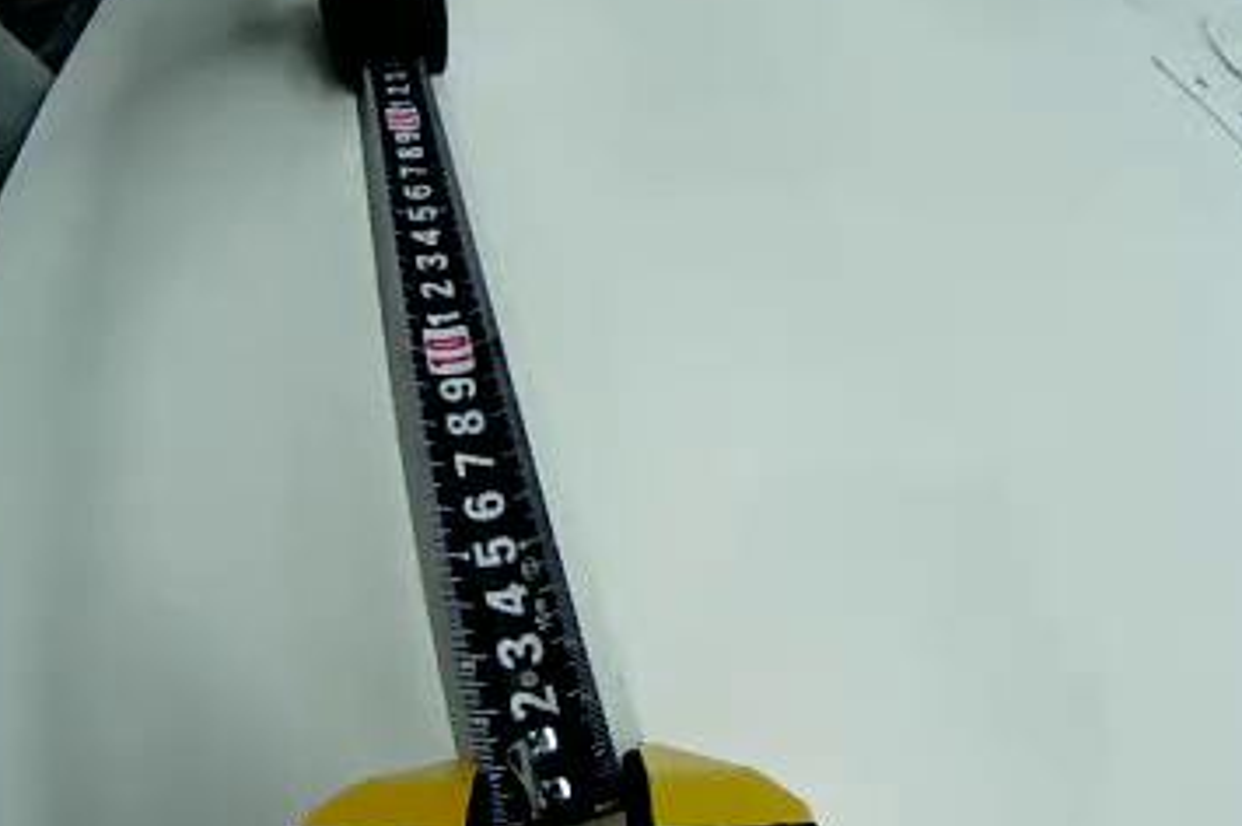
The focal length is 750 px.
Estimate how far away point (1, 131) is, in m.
0.287
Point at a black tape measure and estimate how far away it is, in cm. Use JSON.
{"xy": [533, 726], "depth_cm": 12.2}
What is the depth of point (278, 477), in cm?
16.4
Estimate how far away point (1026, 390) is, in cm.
16.3
